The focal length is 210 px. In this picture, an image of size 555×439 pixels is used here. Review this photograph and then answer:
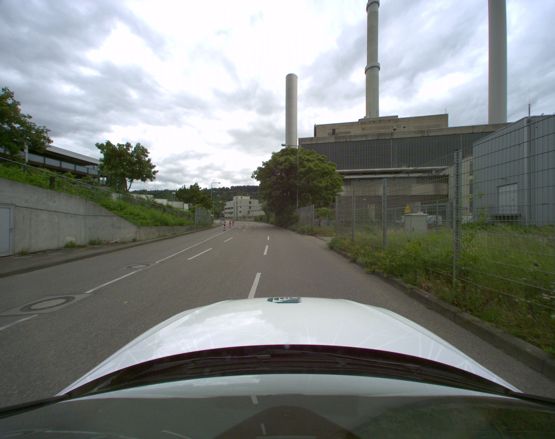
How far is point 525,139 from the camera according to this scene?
266 cm

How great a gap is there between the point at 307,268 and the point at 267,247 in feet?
16.5

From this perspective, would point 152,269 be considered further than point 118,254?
No

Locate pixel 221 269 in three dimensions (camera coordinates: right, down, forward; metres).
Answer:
(-1.87, 1.58, 6.47)

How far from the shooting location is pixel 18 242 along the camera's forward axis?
8464 mm

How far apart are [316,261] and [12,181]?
12659 millimetres

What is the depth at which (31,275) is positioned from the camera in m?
6.30

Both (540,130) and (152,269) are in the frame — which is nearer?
(540,130)

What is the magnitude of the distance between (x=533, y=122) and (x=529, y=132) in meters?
0.12

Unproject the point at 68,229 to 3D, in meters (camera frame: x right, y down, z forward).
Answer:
(-11.03, 0.58, 10.74)

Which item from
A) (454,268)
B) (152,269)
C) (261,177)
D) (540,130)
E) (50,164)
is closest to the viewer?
(540,130)

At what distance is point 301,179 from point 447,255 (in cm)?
2391

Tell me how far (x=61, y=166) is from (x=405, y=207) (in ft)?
192

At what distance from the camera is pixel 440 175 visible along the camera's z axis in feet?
13.2

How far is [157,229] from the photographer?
1645cm

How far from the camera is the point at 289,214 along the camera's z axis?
93.4 feet

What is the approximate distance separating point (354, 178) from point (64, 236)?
210ft

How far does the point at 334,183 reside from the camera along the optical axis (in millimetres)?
29116

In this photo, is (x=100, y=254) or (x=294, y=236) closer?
(x=100, y=254)

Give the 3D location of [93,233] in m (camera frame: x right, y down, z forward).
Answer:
(-10.89, 0.90, 12.05)

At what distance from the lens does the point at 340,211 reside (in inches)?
417

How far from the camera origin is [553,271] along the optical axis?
2.77 m

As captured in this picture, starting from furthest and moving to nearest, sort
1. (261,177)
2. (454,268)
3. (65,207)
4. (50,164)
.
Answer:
(50,164) → (261,177) → (65,207) → (454,268)
